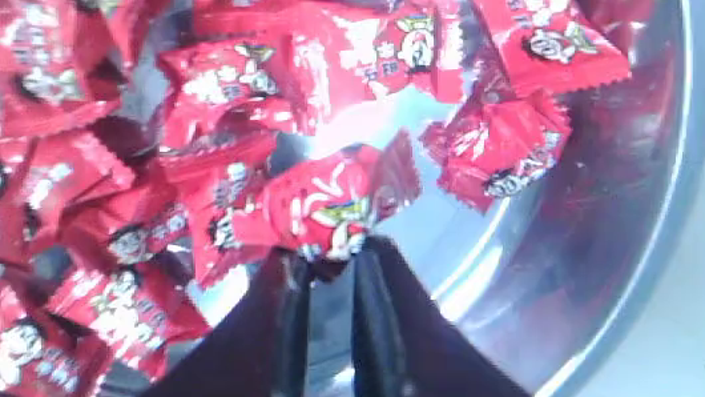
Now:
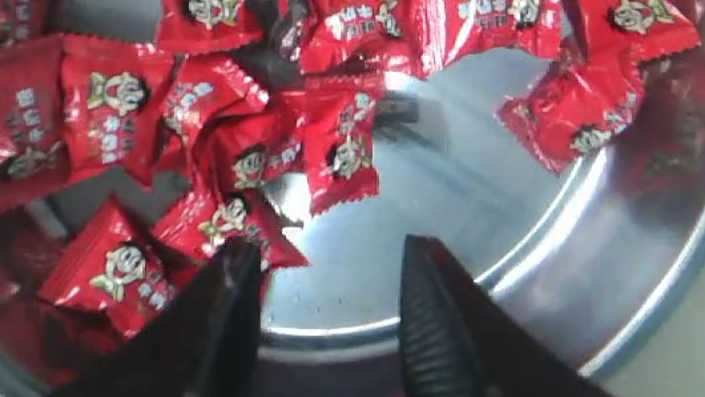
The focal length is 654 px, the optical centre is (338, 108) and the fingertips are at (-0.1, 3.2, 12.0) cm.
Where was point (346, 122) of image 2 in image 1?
[223, 195]
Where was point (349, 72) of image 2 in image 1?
[222, 138]
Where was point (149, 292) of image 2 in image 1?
[49, 369]
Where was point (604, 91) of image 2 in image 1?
[520, 133]
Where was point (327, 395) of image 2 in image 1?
out of view
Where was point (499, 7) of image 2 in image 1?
[386, 53]
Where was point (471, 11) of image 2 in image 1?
[354, 60]
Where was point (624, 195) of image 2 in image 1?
[555, 234]
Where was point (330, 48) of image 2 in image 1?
[194, 117]
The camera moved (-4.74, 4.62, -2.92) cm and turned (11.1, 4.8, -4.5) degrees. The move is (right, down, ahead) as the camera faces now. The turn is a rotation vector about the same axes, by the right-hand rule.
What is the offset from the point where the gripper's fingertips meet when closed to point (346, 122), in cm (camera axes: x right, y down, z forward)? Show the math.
Same point in image 1: (223, 195)
Lens distortion: small
Corrected for the turn = (223, 195) rotated by (-11.1, -4.8, 4.5) degrees = (147, 320)
Parallax in x = 147 - 346 = -199 px
Pixels from centre = 147 - 338 = -191 px
Depth = (focal length * move right - pixels from centre * move ahead) / parallax = (654 * (-4.74) - (-191) * (-2.92)) / (-199) = (-3099.96 - 557.72) / (-199) = -3657.68 / (-199) = 18.4 cm
Right of the camera = (x - centre x) * depth / focal length = (346 - 338) * 18.4 / 654 = 0.2 cm
Down from the camera = (y - centre y) * depth / focal length = (122 - 108) * 18.4 / 654 = 0.4 cm
From the fingertips = (right, down, depth) - fingertips = (0.2, 0.4, 18.4) - (-0.1, 3.2, 12.0) = (0.3, -2.8, 6.4) cm
Would the fingertips close on that exact spot? no
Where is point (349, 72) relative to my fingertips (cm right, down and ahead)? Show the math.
Same point in image 1: (222, 138)
Lens distortion: small
Corrected for the turn = (222, 138) rotated by (-11.1, -4.8, 4.5) degrees = (153, 258)
Parallax in x = 153 - 349 = -196 px
Pixels from centre = 153 - 338 = -185 px
Depth = (focal length * move right - pixels from centre * move ahead) / parallax = (654 * (-4.74) - (-185) * (-2.92)) / (-196) = (-3099.96 - 540.2) / (-196) = -3640.16 / (-196) = 18.6 cm
Right of the camera = (x - centre x) * depth / focal length = (349 - 338) * 18.6 / 654 = 0.3 cm
Down from the camera = (y - centre y) * depth / focal length = (72 - 108) * 18.6 / 654 = -1.0 cm
From the fingertips = (right, down, depth) - fingertips = (0.3, -1.0, 18.6) - (-0.1, 3.2, 12.0) = (0.4, -4.2, 6.6) cm
Would the fingertips close on that exact spot? no
